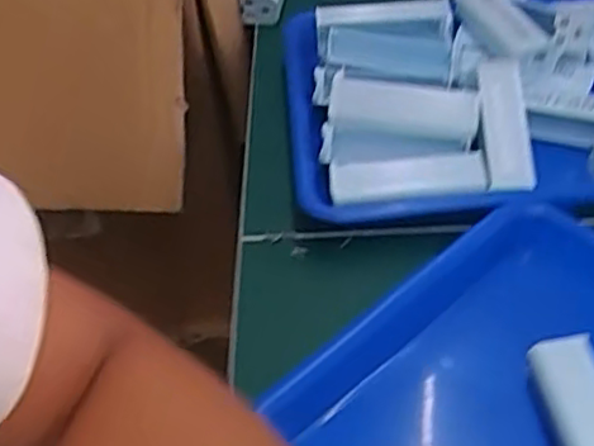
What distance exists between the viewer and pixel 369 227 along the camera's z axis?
1.694 ft

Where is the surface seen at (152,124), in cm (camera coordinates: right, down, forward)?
(-10.5, -7.0, 60.3)

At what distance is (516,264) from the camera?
1.568 ft

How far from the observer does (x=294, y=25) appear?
2.184 ft

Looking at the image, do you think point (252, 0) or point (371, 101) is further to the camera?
point (252, 0)

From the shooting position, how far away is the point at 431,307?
461mm

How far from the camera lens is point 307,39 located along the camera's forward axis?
64.2 cm

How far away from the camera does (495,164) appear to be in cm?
51.3

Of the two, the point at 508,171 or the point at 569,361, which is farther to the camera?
the point at 508,171

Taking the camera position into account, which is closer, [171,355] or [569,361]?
[171,355]

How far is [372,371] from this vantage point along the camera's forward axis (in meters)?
0.446

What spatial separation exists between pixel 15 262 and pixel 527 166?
0.345 metres

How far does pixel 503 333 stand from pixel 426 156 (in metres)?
0.133

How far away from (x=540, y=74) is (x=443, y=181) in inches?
5.43

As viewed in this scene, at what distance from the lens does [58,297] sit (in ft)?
1.010

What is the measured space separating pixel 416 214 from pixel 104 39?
10.32 inches

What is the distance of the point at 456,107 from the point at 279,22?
23.4cm

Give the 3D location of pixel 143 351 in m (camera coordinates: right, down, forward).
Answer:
(-0.061, 0.052, 0.321)

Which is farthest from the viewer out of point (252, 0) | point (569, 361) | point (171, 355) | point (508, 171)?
point (252, 0)

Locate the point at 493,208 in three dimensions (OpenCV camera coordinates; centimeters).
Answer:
(12.4, -0.9, 49.3)

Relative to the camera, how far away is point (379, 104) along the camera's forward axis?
54.7 centimetres

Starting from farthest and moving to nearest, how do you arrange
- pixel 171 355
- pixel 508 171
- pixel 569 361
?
pixel 508 171 → pixel 569 361 → pixel 171 355

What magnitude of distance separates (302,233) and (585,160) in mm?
211
